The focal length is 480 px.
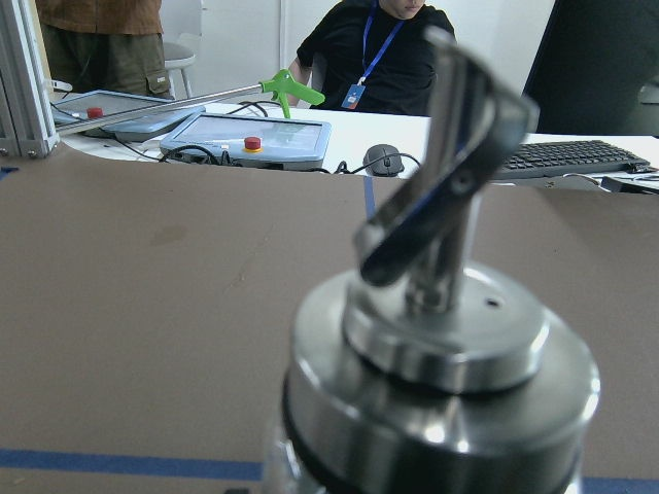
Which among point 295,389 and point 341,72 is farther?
point 341,72

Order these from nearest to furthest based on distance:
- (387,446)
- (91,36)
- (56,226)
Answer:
(387,446) < (56,226) < (91,36)

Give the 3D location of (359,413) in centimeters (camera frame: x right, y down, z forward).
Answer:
(0.8, 4.7, 13.4)

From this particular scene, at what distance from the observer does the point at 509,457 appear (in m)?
0.125

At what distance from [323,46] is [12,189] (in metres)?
1.360

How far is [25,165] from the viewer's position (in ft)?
1.770

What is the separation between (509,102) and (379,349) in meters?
0.079

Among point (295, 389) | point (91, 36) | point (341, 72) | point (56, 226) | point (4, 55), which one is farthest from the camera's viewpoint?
point (341, 72)

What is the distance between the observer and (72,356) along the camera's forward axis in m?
0.295

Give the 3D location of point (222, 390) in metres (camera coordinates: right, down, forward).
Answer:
(-0.064, 0.086, 0.281)

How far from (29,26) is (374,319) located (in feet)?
1.757

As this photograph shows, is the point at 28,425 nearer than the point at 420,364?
No

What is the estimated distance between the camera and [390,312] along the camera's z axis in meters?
0.149

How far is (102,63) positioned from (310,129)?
0.880 metres

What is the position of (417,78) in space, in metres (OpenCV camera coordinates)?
(0.285, -0.547, 1.561)

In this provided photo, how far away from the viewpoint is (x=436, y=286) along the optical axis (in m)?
0.150

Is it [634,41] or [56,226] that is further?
[634,41]

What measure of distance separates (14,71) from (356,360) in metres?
0.533

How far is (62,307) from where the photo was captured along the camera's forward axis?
1.098ft

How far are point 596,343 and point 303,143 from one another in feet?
2.167

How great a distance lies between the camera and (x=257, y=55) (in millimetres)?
2297

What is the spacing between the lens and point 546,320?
0.157 meters

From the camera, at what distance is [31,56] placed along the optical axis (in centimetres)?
49.7
